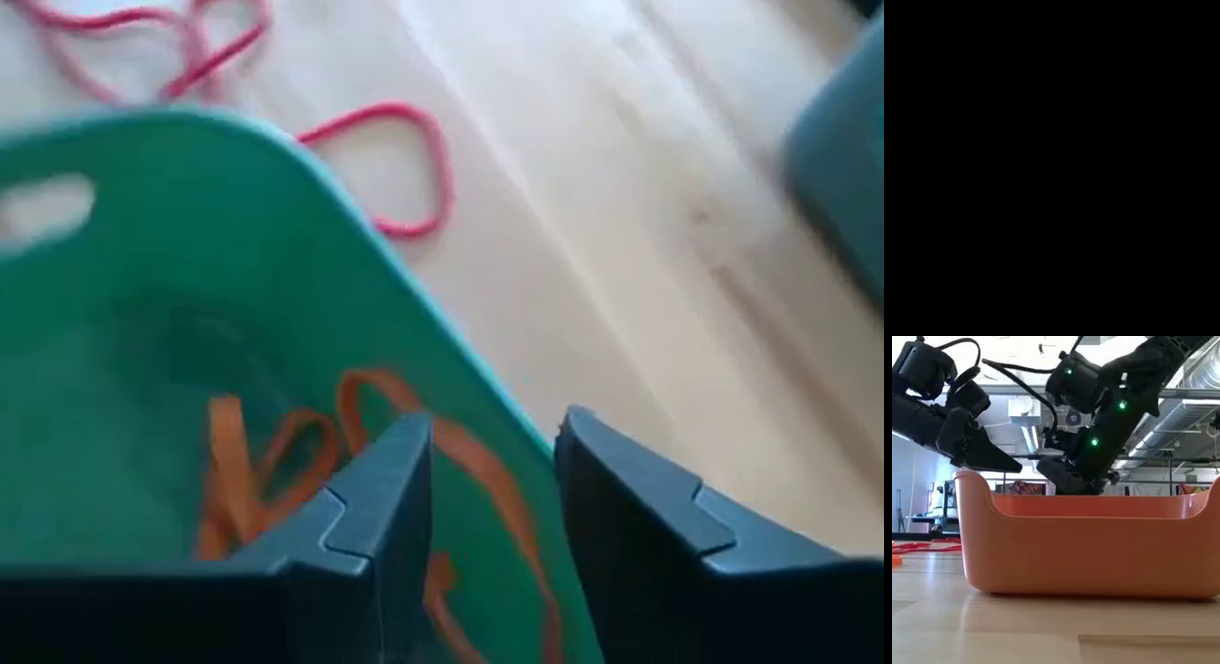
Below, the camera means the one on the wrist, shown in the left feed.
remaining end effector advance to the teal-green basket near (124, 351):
0.044 meters
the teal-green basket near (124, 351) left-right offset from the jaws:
left by 0.092 meters
